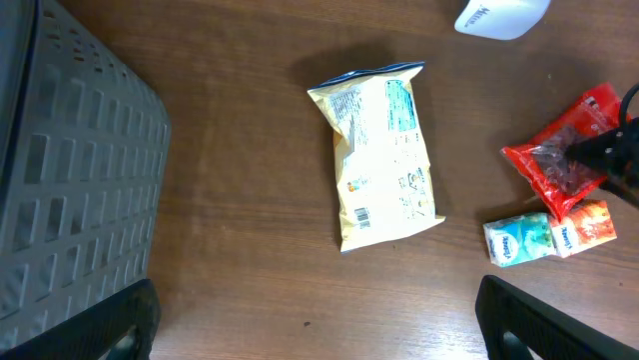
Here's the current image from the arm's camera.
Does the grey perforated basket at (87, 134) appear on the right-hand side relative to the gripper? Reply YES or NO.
NO
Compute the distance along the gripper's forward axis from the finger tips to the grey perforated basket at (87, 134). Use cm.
approximately 13.9 cm
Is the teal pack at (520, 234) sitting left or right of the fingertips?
right
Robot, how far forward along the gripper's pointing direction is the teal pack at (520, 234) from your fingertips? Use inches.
approximately 10.2 in
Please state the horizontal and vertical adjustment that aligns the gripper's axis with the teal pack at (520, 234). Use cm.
24.6 cm right, 16.2 cm down
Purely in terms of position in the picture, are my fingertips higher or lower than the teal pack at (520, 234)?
lower
